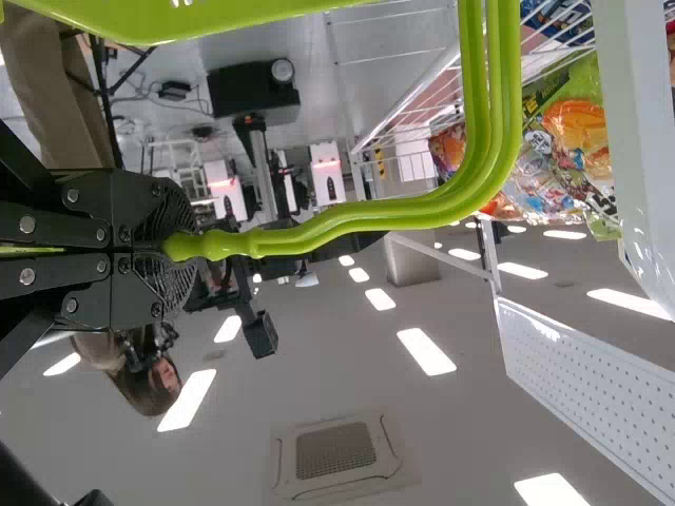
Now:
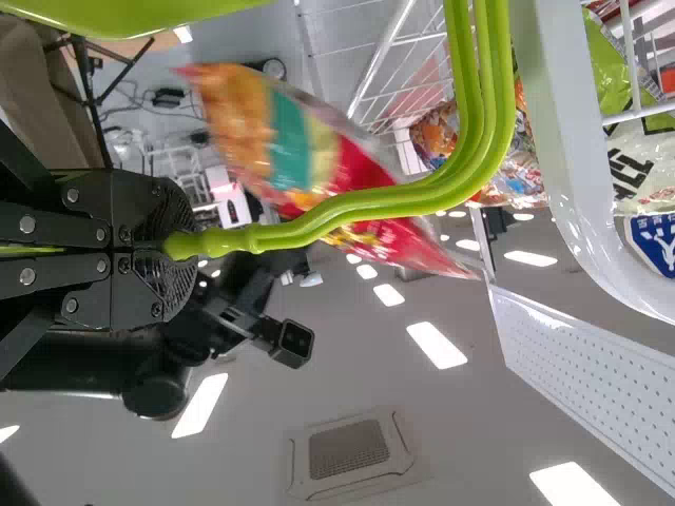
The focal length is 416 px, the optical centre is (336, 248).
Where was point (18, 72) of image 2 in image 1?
[33, 57]
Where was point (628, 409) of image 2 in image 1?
[630, 422]
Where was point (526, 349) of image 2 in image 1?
[529, 360]
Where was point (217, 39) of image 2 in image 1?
[229, 36]
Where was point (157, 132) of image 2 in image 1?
[160, 124]
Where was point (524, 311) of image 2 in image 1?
[529, 322]
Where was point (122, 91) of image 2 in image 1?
[130, 81]
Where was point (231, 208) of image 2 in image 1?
[227, 203]
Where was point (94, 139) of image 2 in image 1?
[104, 129]
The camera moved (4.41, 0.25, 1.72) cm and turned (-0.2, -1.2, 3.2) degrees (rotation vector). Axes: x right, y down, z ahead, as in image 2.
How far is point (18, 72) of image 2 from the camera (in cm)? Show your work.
Same point in image 1: (33, 57)
Lens distortion: small
With the camera's turn undone = (33, 57) rotated by (0.2, 1.2, -3.2) degrees = (36, 75)
Disparity in x = 36 - 18 = 18 px
Pixels from centre = 36 - 336 = -300 px
Depth = (focal length · move right - pixels from centre · move ahead) / disparity = (416 · 4.41 - (-300) · 1.72) / 18 = (1834.56 - (-516)) / 18 = 2350.56 / 18 = 130.6 cm
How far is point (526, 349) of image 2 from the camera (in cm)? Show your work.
Same point in image 1: (529, 360)
Lens distortion: small
With the camera's turn undone = (529, 360) rotated by (0.2, 1.2, -3.2) degrees = (546, 348)
Disparity in x = 546 - 526 = 20 px
Pixels from centre = 546 - 336 = 210 px
Depth = (focal length · move right - pixels from centre · move ahead) / disparity = (416 · 4.41 - 210 · 1.72) / 20 = (1834.56 - 361.2) / 20 = 1473.36 / 20 = 73.7 cm
